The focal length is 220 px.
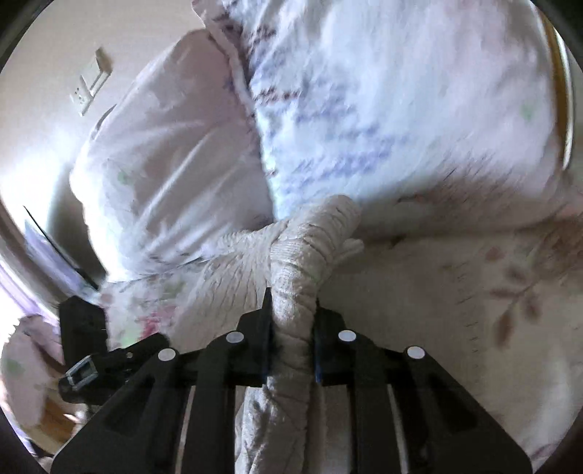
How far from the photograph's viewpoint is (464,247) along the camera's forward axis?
0.616 ft

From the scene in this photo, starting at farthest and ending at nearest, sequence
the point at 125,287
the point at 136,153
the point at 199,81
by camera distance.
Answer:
the point at 125,287, the point at 136,153, the point at 199,81

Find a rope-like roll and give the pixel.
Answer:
[302, 255]

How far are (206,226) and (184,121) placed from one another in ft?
0.48

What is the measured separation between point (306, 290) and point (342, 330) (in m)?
0.02

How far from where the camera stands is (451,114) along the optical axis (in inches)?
5.29

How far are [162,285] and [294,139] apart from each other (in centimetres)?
34.7

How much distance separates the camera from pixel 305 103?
7.61 inches

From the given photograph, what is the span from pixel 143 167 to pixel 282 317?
0.933ft

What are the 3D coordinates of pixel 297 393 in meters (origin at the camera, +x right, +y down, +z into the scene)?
(0.003, 0.064, 0.077)

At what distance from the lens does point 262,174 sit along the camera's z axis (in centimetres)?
28.0

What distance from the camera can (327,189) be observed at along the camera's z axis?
217 mm

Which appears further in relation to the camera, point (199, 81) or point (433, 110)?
point (199, 81)

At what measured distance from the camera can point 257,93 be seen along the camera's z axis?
0.21 meters

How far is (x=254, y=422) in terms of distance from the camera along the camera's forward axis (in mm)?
66

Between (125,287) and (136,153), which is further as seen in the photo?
(125,287)

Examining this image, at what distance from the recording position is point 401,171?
0.18 metres

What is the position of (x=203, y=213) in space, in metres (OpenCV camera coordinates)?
(-0.118, -0.032, 0.289)
